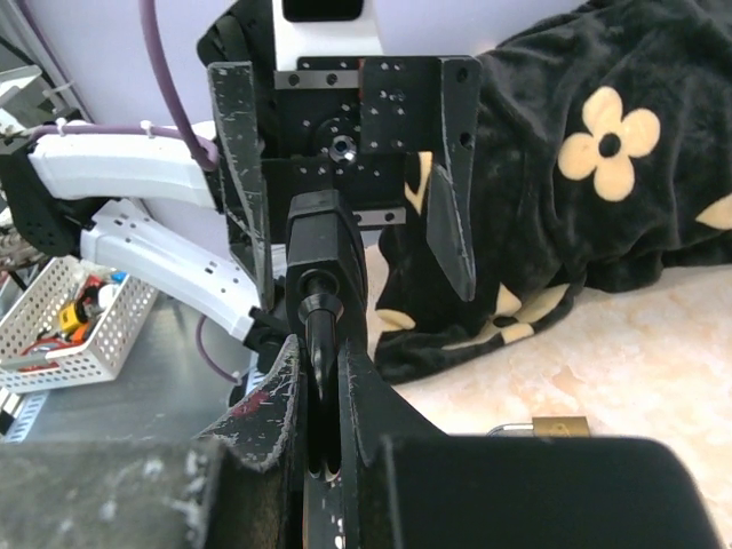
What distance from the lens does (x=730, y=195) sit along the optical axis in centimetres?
53.6

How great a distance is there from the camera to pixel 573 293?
1.986 ft

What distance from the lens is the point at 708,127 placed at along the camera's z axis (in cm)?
52.0

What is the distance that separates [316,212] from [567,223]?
44.0cm

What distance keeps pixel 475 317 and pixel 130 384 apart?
1.620 feet

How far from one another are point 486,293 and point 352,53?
14.62 inches

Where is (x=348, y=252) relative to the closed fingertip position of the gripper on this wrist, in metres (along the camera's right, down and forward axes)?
(0.004, -0.029, 0.014)

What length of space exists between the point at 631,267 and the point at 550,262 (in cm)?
10.9

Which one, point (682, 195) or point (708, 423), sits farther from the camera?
point (682, 195)

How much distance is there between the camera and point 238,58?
30.7 cm

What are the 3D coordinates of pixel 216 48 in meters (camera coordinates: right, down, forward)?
(-0.098, -0.149, 0.321)

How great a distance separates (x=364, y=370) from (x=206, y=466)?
81 mm

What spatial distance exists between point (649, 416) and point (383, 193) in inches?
14.68

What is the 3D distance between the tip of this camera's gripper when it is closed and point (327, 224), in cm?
4.1

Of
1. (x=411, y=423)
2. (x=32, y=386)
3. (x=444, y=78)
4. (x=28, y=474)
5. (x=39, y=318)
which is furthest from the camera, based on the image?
(x=39, y=318)

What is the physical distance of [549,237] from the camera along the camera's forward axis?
55.1cm

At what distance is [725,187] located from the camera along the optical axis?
1.746 ft

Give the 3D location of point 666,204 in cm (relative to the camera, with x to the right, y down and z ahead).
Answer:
(31.5, -7.4, 52.9)

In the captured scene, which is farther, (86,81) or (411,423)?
(86,81)

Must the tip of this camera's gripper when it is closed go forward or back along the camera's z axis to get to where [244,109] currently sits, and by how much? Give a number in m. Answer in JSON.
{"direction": "forward", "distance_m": 0.086}

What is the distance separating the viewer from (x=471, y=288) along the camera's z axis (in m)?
0.232

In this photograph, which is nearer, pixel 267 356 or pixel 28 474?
pixel 28 474

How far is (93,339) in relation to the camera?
674mm

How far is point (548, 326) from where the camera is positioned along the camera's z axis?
0.597 m

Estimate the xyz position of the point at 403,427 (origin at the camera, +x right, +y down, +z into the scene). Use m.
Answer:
(0.006, 0.025, 0.081)

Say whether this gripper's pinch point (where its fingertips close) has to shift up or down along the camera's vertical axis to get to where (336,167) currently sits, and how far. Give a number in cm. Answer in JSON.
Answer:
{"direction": "up", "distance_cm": 8.3}

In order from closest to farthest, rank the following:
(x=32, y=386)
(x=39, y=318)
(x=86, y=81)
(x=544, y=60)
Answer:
(x=544, y=60), (x=86, y=81), (x=32, y=386), (x=39, y=318)
